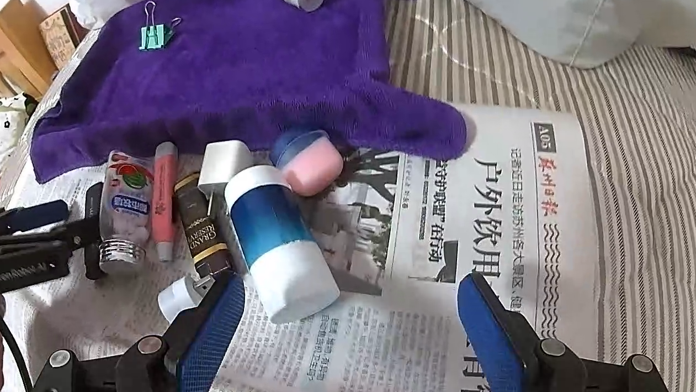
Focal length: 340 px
### Could you tell me whether the small white bottle near (293,279) would fit into a gap 2 centimetres wide? Return a boolean.
false

### I'd like the distance from the camera to the small white bottle near (293,279). Tell me briefly.
I'd estimate 14.1 centimetres.

### Between the brown Grand Reserve lighter near (211,256) and the pink marker near (165,154), which is further from where the shot was taken? Tell me briefly.
The pink marker, I'd say.

